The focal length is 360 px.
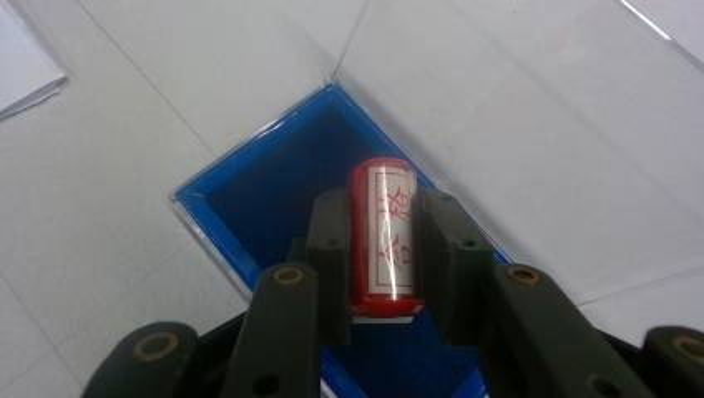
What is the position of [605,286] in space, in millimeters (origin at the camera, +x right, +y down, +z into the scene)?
(117, 40, 164)

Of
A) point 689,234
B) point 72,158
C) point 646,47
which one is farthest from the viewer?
point 646,47

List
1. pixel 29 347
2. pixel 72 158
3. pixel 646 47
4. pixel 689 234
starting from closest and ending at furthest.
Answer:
pixel 29 347 → pixel 72 158 → pixel 689 234 → pixel 646 47

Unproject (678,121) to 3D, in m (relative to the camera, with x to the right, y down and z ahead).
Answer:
(0.177, -0.042, 0.194)

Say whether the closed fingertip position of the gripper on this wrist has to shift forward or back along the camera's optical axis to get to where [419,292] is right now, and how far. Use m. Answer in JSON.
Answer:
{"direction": "back", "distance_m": 0.024}

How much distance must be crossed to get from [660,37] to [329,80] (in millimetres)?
197

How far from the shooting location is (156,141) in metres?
0.16

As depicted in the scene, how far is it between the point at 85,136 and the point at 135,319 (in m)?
0.08

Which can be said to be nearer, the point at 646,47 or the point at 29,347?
the point at 29,347

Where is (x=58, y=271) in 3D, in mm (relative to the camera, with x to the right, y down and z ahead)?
(-116, 29, 142)

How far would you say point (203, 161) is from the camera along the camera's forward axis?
16.1cm

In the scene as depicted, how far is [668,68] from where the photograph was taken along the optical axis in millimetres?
204

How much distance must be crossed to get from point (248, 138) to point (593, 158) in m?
0.17

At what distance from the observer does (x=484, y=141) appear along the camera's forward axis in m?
0.18

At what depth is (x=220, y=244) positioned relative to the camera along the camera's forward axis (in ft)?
0.45

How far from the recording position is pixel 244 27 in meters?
0.18

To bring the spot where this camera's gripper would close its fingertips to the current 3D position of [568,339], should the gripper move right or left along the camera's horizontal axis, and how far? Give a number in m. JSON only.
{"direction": "right", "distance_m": 0.024}

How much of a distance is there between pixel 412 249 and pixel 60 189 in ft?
0.50

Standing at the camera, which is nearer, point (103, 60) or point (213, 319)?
point (213, 319)

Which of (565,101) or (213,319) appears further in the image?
(565,101)

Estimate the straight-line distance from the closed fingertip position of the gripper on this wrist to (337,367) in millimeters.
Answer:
57

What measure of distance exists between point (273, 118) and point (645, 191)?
0.19 meters

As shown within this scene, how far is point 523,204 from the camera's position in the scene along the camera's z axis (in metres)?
0.17

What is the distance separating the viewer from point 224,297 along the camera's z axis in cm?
14.6

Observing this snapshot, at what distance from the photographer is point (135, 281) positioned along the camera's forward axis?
0.14 m

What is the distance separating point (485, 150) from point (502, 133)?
14 mm

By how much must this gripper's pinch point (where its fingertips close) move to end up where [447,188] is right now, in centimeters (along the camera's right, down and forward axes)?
(3.6, -1.1, 5.7)
